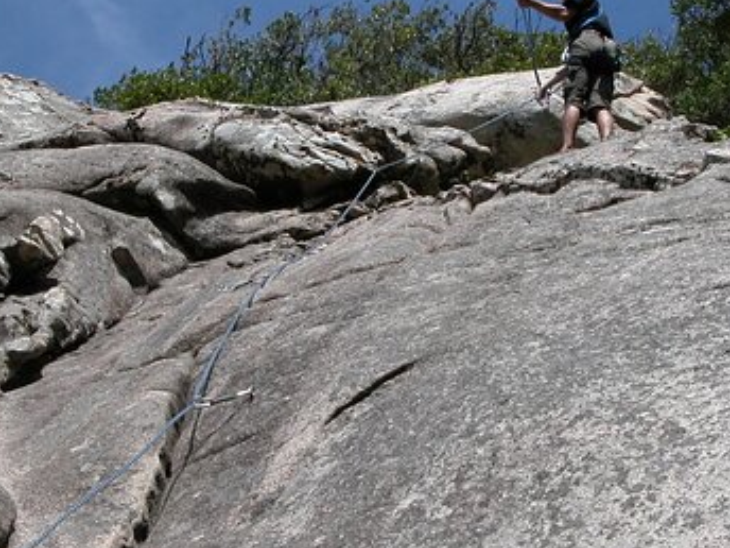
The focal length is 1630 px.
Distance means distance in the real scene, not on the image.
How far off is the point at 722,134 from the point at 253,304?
489 cm

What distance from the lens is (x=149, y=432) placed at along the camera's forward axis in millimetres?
10458

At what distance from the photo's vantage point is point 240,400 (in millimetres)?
10599

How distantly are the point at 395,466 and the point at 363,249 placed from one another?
4.43 metres

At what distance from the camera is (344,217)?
602 inches

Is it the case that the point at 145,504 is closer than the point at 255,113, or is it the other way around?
the point at 145,504

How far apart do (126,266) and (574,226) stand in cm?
460

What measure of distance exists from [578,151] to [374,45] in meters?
17.0

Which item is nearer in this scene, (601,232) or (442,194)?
(601,232)

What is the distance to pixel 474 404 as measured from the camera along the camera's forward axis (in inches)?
358

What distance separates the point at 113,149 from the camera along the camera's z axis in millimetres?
16350

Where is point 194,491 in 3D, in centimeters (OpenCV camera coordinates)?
(-101, 128, 969)

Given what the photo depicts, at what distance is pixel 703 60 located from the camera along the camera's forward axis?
25.3m

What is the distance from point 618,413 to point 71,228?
282 inches

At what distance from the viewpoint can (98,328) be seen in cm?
1374

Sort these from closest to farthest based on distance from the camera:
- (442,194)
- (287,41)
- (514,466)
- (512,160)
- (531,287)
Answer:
(514,466) → (531,287) → (442,194) → (512,160) → (287,41)

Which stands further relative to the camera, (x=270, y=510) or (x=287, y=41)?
(x=287, y=41)

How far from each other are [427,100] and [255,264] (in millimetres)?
4639

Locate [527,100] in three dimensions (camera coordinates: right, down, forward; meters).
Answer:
(1.77, -1.89, 17.73)

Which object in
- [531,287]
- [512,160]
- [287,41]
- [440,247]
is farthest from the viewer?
[287,41]

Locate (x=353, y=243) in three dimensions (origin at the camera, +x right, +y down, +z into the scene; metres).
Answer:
(-0.10, -0.26, 13.61)

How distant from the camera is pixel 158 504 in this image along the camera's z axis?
982cm

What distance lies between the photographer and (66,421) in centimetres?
1109
